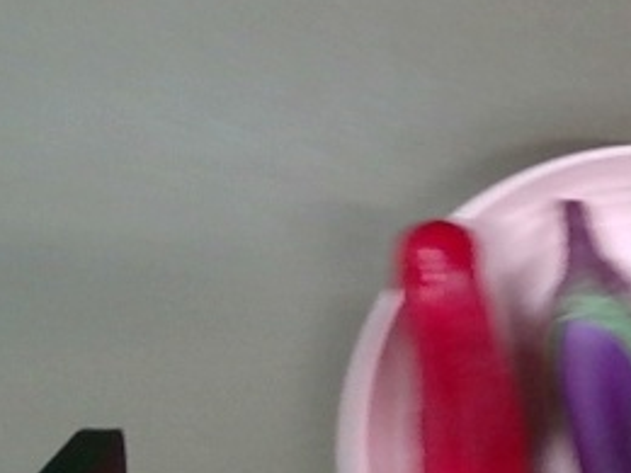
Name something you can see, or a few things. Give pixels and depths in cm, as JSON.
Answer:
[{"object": "chili", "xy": [469, 442], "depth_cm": 28.9}]

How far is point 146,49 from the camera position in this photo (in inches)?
13.94

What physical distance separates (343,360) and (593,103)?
128 millimetres

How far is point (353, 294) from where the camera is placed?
0.343m

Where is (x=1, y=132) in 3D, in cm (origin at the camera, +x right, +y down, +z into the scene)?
(-11.5, -4.0, 36.9)

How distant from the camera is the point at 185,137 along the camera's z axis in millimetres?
353

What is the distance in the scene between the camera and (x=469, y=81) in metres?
0.328

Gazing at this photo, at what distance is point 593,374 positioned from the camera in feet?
0.943

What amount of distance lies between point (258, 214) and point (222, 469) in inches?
3.66

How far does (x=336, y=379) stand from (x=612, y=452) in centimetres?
10.5

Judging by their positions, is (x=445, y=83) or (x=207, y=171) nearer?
(x=445, y=83)

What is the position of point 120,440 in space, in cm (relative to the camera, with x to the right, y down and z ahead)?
(-3.0, 3.2, 15.9)

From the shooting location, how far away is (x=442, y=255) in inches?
11.42

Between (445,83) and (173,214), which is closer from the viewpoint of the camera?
(445,83)

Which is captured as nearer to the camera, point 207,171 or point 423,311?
point 423,311

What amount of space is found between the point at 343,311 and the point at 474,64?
10.0 centimetres

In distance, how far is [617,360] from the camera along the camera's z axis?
0.284 m

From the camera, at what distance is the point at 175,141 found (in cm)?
35.4
